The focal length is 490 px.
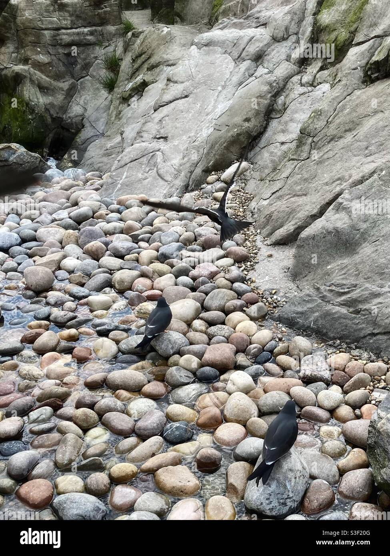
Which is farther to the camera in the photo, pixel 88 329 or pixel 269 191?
pixel 269 191

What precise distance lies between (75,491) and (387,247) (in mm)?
2684

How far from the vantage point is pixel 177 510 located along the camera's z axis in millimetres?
2451

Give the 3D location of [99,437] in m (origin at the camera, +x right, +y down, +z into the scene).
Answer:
(-0.59, 0.98, 2.99)

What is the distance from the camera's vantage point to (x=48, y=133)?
9.05 meters

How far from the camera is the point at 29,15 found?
9078 millimetres

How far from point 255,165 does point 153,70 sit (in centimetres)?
338

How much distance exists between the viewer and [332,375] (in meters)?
3.32

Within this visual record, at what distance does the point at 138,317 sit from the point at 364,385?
1992 millimetres

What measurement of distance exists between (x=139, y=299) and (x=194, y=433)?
5.71ft

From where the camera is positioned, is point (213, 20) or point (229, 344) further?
point (213, 20)

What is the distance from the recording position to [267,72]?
6543 mm

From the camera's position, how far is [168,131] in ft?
23.4

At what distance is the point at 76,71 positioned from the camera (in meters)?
9.50

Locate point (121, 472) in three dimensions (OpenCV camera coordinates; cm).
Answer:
(-40, 107, 267)

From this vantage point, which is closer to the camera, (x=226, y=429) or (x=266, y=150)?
(x=226, y=429)

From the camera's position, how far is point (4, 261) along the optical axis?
539cm

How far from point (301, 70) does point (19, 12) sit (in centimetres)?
594

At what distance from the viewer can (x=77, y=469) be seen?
275 cm

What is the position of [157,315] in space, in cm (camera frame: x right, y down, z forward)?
(-29, 29, 372)

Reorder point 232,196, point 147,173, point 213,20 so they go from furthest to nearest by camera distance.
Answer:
point 213,20, point 147,173, point 232,196

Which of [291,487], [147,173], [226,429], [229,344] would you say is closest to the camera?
[291,487]

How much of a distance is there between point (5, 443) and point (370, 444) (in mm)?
2094
